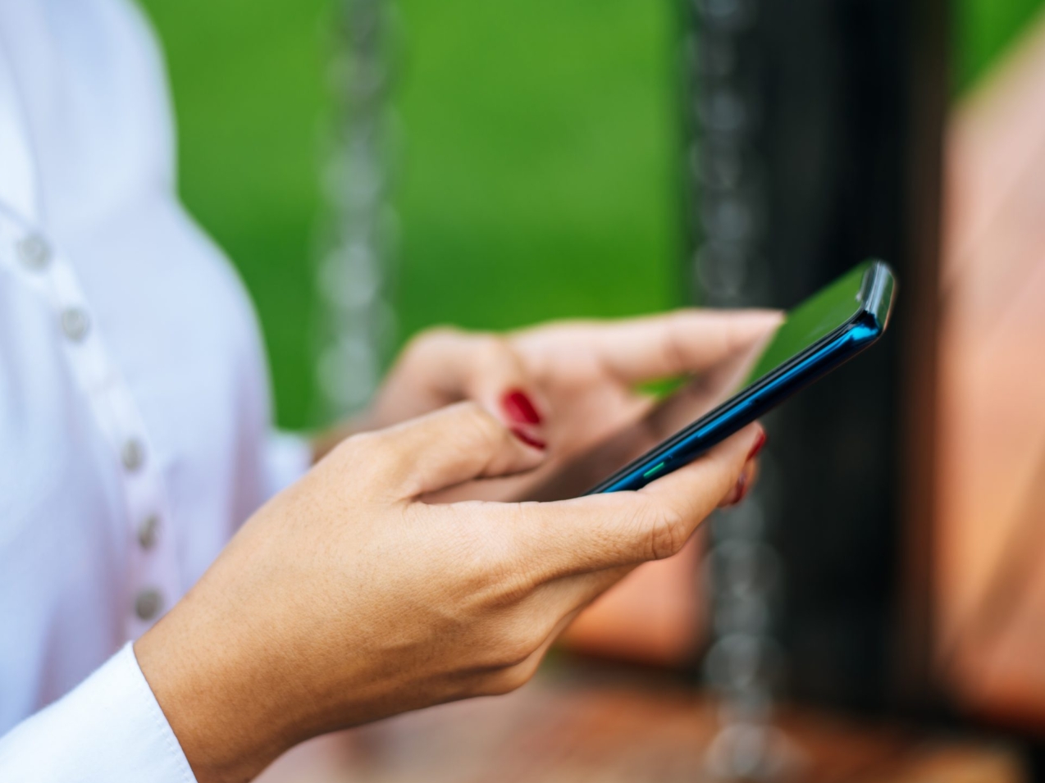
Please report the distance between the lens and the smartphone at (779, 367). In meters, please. The depth is 0.486 meters.
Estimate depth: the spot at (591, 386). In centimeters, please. The spot at (591, 386) sits about 67.1 centimeters away.
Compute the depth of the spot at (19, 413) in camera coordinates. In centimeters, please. About 53.3 centimeters.
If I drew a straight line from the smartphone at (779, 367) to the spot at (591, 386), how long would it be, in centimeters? About 18.9 centimeters apart.
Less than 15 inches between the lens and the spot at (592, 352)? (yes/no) no
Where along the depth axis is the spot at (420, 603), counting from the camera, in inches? Around 19.3 inches.
